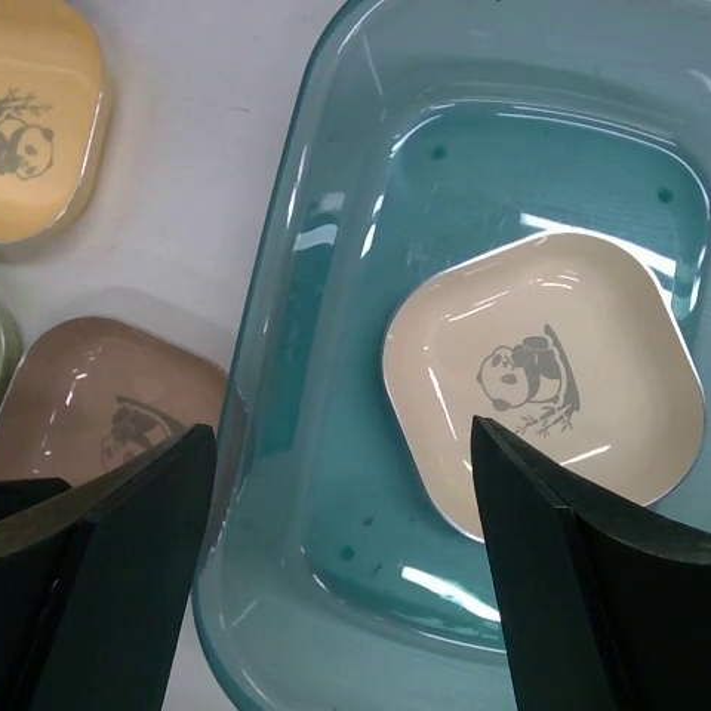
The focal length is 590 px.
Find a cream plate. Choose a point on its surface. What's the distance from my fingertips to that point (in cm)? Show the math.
Where the fingertips would meet: at (342, 435), depth ≈ 14.9 cm
Cream plate: at (548, 336), depth ≈ 31.4 cm
Forward = object depth - fingertip depth = 31.4 - 14.9 = 16.5 cm
Right of the fingertips ≈ 10.5 cm
Down from the fingertips ≈ -3.1 cm
Straight-line distance = √(forward² + right² + down²) = √(16.5² + 10.5² + (-3.1)²) = 19.8 cm
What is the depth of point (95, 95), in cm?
34.7
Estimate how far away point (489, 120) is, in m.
0.33
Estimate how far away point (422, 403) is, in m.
0.31
